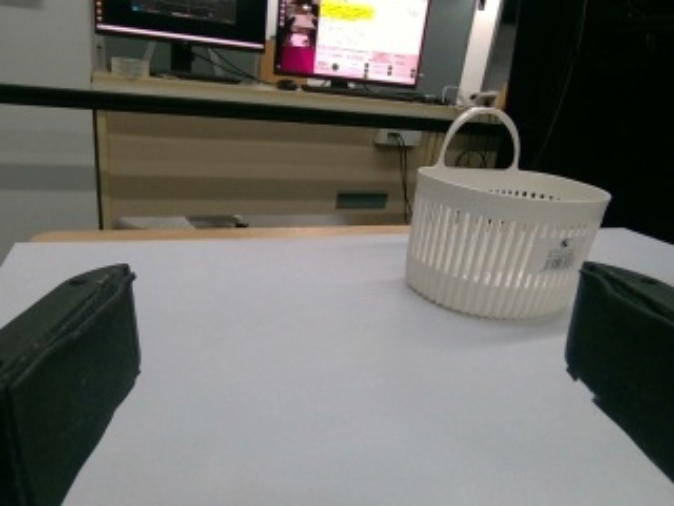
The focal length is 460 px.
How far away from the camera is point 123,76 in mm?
1243

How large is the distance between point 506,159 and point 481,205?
4.309ft

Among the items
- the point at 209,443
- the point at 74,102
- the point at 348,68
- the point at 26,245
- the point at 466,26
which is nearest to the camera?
the point at 209,443

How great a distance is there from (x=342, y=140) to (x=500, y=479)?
57.76 inches

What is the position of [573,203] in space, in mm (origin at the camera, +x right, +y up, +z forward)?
(170, 36, 342)

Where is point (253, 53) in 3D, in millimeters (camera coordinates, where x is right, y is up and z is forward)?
(-358, 851, 1928)

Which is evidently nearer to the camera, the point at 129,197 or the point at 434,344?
the point at 434,344

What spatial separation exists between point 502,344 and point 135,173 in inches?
51.66

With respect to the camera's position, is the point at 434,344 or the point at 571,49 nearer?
the point at 434,344

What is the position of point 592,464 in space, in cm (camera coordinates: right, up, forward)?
(12.6, -10.5, 23.4)

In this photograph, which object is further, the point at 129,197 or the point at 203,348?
the point at 129,197

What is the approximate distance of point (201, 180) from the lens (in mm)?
1464

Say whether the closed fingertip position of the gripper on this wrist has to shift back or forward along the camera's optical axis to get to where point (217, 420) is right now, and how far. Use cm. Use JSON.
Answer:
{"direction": "forward", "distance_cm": 11.0}

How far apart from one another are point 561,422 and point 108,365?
0.26 m

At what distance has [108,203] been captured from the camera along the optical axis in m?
1.36

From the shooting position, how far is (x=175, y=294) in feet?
1.13

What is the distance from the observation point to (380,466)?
21.2 centimetres

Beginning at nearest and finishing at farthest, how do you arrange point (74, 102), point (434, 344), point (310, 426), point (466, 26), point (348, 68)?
1. point (310, 426)
2. point (434, 344)
3. point (74, 102)
4. point (348, 68)
5. point (466, 26)

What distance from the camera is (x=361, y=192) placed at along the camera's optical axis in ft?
5.64

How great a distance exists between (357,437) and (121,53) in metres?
2.18

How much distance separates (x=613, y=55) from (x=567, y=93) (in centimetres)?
18.3

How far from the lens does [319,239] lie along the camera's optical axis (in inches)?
20.05

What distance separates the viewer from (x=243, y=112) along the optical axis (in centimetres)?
114.2

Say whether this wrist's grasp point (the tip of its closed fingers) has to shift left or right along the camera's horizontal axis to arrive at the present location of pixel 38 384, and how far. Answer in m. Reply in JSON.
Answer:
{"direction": "left", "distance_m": 0.039}

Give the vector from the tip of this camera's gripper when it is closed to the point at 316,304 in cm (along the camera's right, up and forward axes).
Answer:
(-1.7, -3.3, 24.5)

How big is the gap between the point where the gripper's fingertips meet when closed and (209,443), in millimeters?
139

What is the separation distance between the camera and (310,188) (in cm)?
163.1
